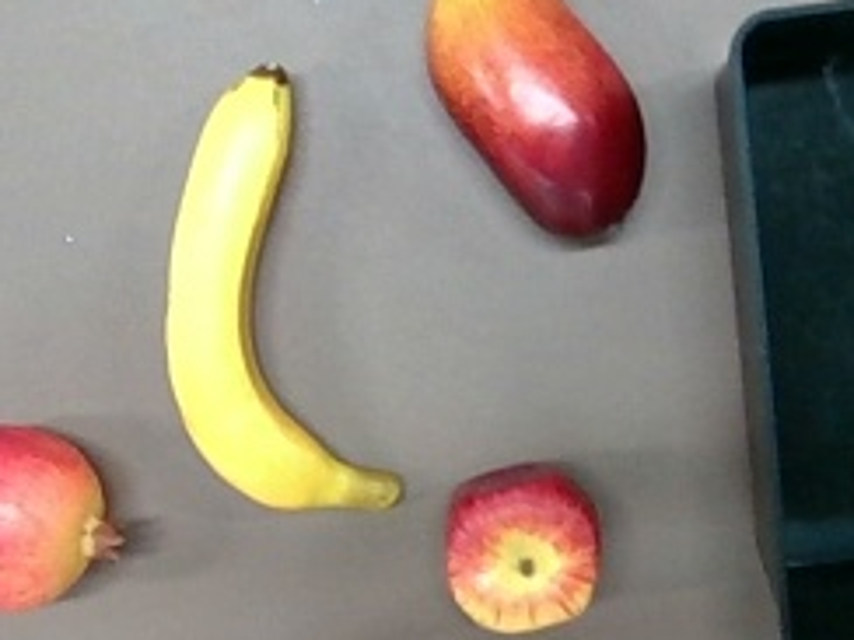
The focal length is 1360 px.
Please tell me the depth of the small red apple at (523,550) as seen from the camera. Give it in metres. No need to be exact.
0.54 m.
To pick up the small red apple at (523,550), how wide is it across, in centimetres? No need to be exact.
6 cm.
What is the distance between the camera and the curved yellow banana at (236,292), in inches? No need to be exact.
22 in.
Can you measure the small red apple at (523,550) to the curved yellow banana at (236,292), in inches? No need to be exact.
6 in.
